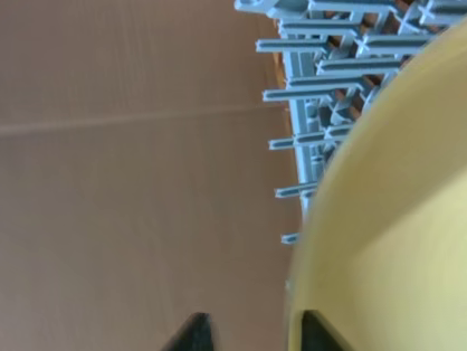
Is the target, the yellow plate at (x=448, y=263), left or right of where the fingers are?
right
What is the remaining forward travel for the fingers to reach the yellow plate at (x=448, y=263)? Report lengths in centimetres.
roughly 2.1 centimetres
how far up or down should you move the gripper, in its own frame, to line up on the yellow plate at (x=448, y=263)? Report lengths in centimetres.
0.7 centimetres up
